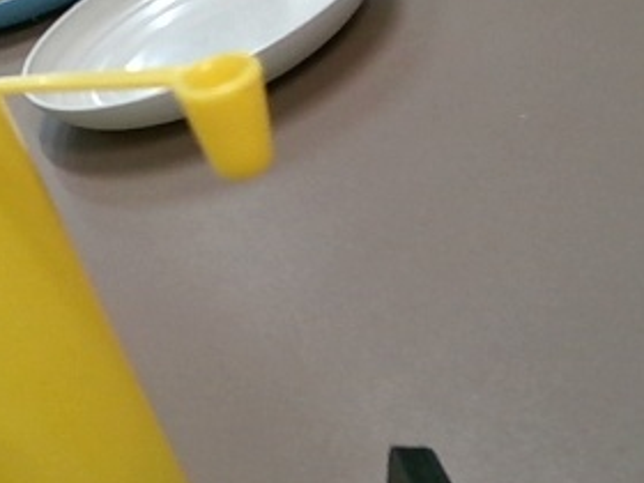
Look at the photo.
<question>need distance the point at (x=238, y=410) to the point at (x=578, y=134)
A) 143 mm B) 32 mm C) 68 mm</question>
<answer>A</answer>
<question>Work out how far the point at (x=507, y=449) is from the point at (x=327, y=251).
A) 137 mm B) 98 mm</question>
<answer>B</answer>
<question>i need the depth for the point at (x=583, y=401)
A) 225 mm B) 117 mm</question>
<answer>A</answer>
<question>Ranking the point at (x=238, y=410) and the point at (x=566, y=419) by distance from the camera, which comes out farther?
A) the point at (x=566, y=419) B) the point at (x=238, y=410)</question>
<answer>B</answer>
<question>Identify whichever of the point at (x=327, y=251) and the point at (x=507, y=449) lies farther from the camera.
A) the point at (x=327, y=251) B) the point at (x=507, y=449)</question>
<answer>A</answer>
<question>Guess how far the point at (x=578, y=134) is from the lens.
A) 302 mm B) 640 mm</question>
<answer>A</answer>
